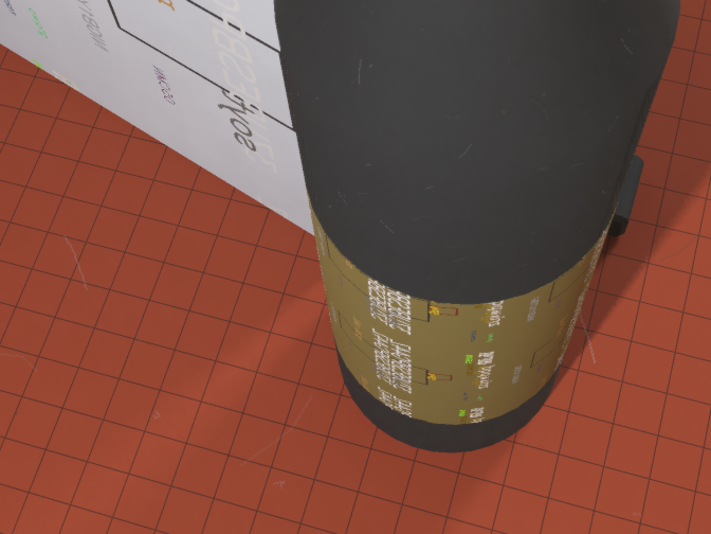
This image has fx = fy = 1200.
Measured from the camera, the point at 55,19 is 468 mm away.
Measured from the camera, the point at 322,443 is 460 mm away.
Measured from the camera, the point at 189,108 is 458 mm away.
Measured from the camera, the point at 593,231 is 303 mm away.
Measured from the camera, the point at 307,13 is 245 mm away.
